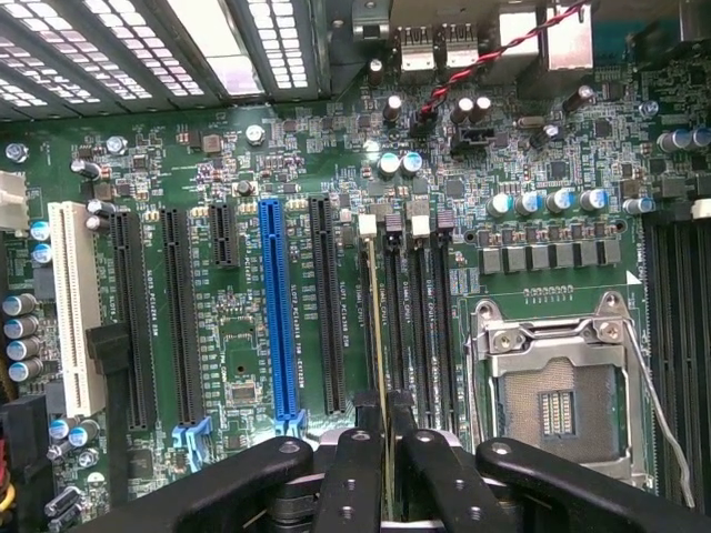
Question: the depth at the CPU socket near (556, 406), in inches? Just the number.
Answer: 7.4

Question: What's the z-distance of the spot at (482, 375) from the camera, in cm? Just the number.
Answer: 18.8

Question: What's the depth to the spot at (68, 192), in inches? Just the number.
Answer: 7.2

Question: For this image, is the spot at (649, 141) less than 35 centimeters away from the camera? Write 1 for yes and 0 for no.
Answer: 1

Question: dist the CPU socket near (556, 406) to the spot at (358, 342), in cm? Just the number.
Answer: 9.0

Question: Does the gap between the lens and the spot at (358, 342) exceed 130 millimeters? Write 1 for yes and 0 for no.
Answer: 1

